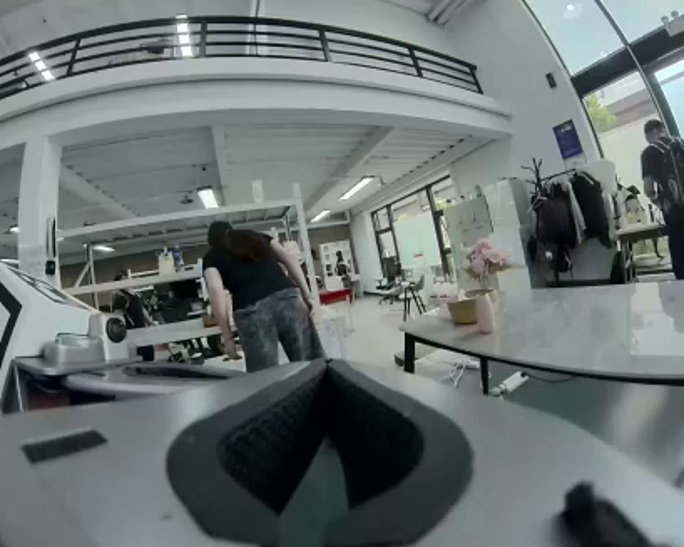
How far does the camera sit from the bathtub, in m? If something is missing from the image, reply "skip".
skip
For my depth test, please say which of pixel (465,231) and pixel (184,136) is the farther object.
pixel (465,231)
distance camera pixel (499,189)
Report lengths in m.
3.19 m
How far back from the lens is the flowers, in m? If something is missing from the image, reply "skip".
0.71 m
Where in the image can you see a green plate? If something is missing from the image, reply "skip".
skip
